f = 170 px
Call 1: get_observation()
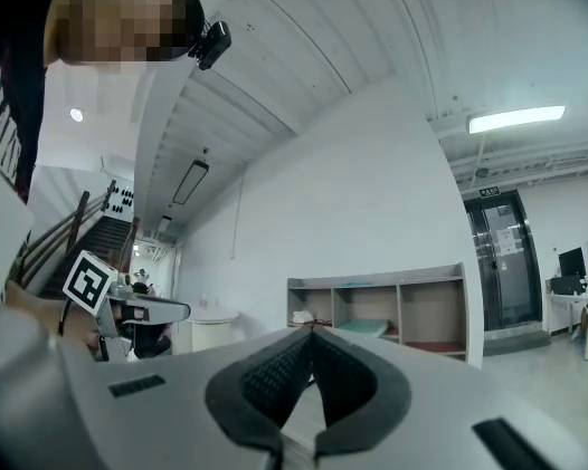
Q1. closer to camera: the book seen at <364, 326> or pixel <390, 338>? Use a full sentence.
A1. Checking the book seen at <364, 326> against pixel <390, 338>, the one with less depth is pixel <390, 338>.

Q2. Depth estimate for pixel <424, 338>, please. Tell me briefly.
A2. The z-distance from the camera to pixel <424, 338> is 52.4 centimetres.

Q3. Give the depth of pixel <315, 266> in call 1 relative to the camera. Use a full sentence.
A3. The camera is separated from pixel <315, 266> in call 1 by 102.5 centimetres.

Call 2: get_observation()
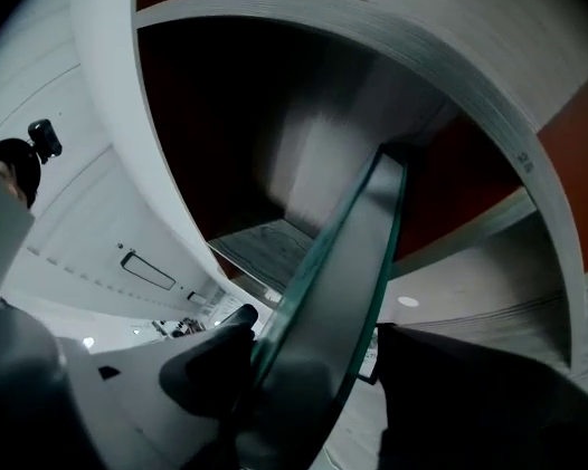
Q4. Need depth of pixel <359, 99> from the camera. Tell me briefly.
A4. The depth of pixel <359, 99> is 13.0 centimetres.

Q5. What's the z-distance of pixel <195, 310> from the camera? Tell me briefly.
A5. In camera coordinates, pixel <195, 310> has a depth of 420.2 centimetres.

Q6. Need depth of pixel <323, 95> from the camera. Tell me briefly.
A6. The camera sees pixel <323, 95> at a depth of 14.5 centimetres.

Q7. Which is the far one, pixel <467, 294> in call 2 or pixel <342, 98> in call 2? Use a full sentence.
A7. Checking pixel <467, 294> in call 2 against pixel <342, 98> in call 2, the farther from the camera turns out to be pixel <467, 294> in call 2.

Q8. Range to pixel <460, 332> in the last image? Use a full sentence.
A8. The depth of pixel <460, 332> in the last image is 22.9 centimetres.

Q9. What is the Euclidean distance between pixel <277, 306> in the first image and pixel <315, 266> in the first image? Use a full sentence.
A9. The actual distance between pixel <277, 306> in the first image and pixel <315, 266> in the first image is close to 44.0 centimetres.

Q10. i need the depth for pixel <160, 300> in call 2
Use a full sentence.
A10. Looking through the camera, pixel <160, 300> in call 2 is about 263.1 centimetres away.

